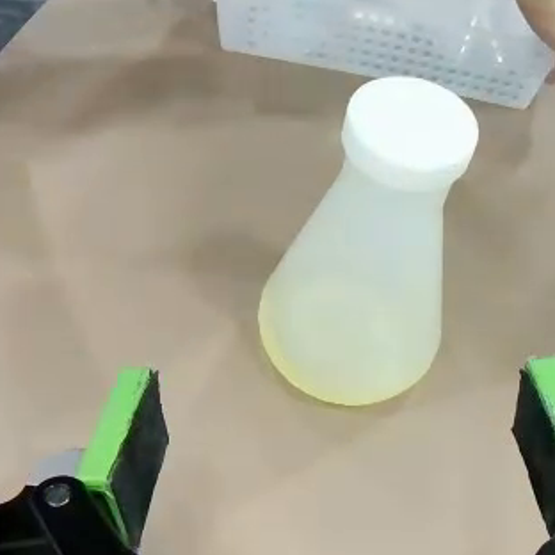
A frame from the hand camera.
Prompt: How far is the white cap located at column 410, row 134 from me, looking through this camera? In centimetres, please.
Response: 23.9 centimetres.

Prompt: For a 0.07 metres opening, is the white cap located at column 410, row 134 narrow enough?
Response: Yes.

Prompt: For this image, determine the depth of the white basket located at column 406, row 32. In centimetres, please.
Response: 48.6 centimetres.

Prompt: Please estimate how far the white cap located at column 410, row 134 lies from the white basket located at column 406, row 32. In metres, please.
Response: 0.270 metres.

